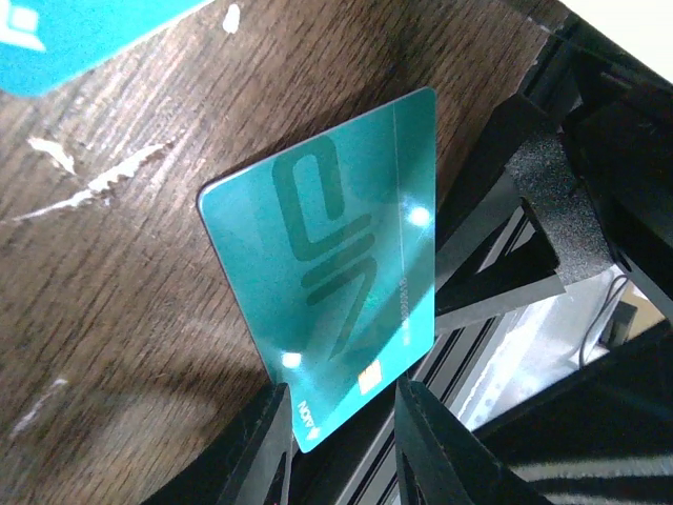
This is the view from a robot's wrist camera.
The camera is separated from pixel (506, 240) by 15.7 cm.
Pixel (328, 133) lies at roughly 7.6 cm from the camera.
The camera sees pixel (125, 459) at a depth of 7.2 cm.
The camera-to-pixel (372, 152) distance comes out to 8.5 cm.
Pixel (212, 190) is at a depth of 6.4 cm.
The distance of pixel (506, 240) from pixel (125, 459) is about 13.9 cm.
